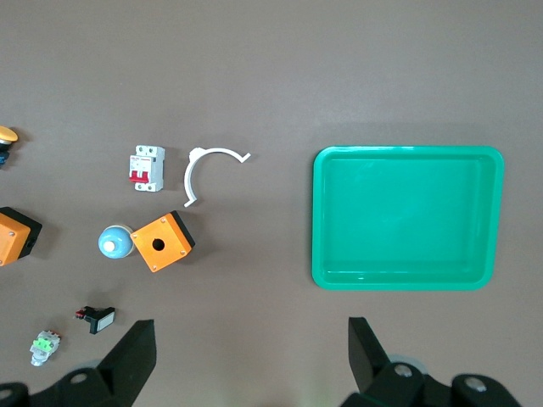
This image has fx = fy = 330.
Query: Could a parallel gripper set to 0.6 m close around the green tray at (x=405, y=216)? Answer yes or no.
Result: Yes
